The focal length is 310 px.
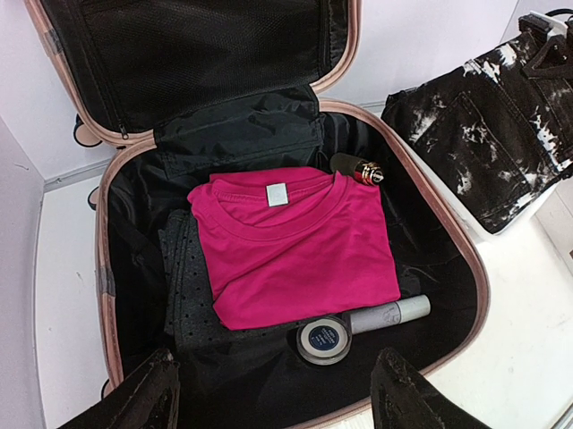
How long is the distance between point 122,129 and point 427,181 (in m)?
0.424

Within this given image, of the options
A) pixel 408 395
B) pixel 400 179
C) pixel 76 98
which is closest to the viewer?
pixel 408 395

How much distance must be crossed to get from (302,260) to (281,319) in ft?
0.237

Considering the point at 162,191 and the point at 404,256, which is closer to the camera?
the point at 404,256

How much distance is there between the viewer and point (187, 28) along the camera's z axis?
32.0cm

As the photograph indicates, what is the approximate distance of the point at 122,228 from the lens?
368 millimetres

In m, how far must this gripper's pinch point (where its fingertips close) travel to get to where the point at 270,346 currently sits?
0.263

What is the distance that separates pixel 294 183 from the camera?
0.415 meters

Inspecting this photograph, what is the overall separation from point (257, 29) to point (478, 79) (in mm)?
296

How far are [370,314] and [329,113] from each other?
305mm

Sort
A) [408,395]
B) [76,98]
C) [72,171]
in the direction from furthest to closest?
[72,171], [76,98], [408,395]

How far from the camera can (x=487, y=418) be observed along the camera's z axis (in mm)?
287

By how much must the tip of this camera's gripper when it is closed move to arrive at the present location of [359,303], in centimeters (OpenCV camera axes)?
(9.0, 5.1, 22.6)

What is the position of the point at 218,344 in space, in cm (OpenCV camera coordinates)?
(-6.8, 15.1, 31.7)

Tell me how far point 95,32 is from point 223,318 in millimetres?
367

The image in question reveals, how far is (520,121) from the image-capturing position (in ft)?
0.918

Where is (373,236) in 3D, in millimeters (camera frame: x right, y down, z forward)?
(120, 33, 373)

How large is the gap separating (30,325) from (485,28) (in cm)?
111.5

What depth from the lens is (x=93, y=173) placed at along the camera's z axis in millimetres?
504

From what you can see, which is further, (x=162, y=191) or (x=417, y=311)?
(x=162, y=191)

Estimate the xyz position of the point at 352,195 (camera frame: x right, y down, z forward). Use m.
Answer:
(0.099, -0.020, 0.408)

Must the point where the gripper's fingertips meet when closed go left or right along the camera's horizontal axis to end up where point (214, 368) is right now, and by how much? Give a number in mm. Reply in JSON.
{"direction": "left", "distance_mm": 73}

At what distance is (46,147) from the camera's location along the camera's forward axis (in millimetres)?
448

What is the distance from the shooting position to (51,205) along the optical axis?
1.501ft

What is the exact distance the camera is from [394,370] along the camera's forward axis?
3.11 inches

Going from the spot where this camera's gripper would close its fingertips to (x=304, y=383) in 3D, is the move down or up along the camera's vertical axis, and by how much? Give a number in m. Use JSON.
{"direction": "down", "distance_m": 0.135}
